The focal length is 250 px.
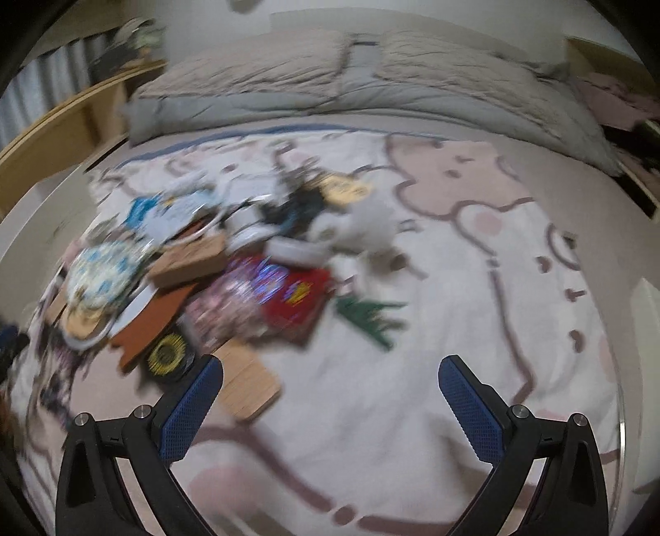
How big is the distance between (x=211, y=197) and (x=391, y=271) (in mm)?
230

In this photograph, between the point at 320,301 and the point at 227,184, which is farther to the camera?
the point at 227,184

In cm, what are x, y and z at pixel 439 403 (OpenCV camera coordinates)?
(7.0, 7.8, 14.4)

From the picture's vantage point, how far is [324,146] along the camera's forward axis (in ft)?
1.199

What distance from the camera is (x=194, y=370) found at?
9.1 cm

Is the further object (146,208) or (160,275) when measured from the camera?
(146,208)

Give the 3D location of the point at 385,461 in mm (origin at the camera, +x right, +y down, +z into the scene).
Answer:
(32, 105, 123)

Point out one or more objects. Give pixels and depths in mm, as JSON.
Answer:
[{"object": "wooden coaster", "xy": [251, 383], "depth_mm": 151}, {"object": "green clip", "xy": [371, 317], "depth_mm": 187}]

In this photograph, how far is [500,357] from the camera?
0.158 m

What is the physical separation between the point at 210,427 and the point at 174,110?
86.7 cm

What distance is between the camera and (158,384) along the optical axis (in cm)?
14.1

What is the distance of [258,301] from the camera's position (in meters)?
0.169

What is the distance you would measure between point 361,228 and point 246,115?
642mm

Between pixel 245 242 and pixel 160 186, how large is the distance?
1.069ft

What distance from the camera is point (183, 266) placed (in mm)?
180

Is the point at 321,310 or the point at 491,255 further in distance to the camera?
the point at 491,255

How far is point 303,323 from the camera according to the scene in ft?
0.542

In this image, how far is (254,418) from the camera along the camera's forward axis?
0.142m
